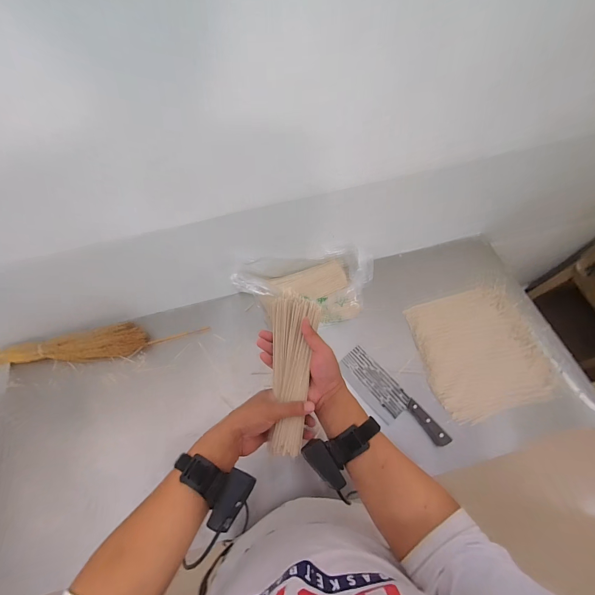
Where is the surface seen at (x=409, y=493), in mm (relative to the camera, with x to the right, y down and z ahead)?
(137, 241, 362)

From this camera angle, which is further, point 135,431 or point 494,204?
point 494,204

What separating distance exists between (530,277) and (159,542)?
6.217 ft

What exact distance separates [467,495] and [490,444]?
105.2 cm

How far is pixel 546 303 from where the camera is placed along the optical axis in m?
1.54

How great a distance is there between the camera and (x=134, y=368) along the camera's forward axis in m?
0.78

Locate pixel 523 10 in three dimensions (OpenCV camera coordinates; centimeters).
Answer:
(72.6, -92.5, 102.3)

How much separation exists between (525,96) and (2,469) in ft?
6.76

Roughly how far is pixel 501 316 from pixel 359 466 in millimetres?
690

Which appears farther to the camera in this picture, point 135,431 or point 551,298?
point 551,298

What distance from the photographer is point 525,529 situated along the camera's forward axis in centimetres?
163.7

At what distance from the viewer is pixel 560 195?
1304 millimetres

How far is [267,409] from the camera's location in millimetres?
428

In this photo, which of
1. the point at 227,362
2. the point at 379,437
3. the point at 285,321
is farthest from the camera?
the point at 227,362

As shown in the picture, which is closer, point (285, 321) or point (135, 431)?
point (285, 321)

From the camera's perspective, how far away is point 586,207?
49.49 inches

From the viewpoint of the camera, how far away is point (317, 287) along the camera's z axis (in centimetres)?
85.8

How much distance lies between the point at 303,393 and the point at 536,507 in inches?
76.13

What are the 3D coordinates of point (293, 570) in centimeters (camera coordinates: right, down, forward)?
(-0.5, 27.1, 28.4)

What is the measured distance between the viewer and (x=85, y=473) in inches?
26.36

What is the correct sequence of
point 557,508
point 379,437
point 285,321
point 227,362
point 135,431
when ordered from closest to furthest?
1. point 379,437
2. point 285,321
3. point 135,431
4. point 227,362
5. point 557,508

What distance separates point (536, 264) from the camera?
59.53 inches

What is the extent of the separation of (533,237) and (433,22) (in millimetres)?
1001
